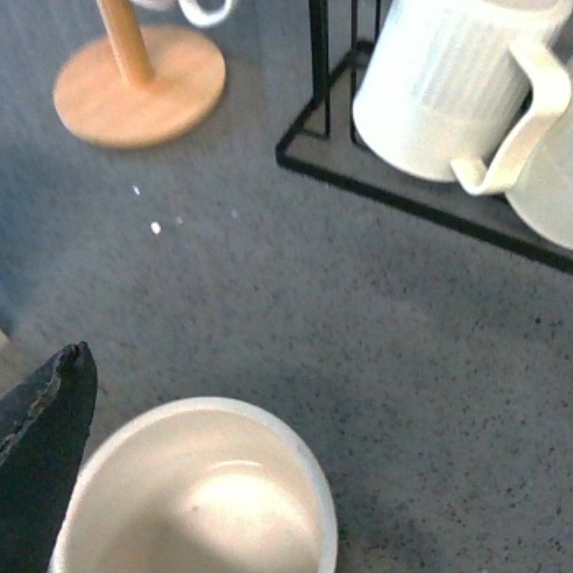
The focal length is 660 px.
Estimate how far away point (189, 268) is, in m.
0.39
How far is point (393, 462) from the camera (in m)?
0.31
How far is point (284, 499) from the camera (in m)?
0.28
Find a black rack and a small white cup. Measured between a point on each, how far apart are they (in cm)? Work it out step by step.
Black rack: pixel (324, 148), depth ≈ 44.1 cm
Small white cup: pixel (480, 5), depth ≈ 26.8 cm
Gap across the image ≈ 6.9 cm
Depth gap = 44.1 − 26.8 = 17.3 cm
Straight-line distance = √(gap across the image² + depth gap²) = √(6.9² + 17.3²) = 18.6 cm
